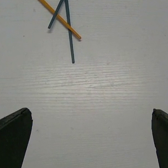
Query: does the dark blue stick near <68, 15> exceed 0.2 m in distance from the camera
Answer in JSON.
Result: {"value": true}
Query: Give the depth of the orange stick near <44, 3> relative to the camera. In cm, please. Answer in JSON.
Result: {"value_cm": 39.2}
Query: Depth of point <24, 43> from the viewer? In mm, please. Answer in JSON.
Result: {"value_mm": 379}
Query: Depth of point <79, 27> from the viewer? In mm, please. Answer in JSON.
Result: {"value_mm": 390}
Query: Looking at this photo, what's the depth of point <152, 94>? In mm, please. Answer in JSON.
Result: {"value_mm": 368}
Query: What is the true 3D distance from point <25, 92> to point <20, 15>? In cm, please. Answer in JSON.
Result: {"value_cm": 13.9}
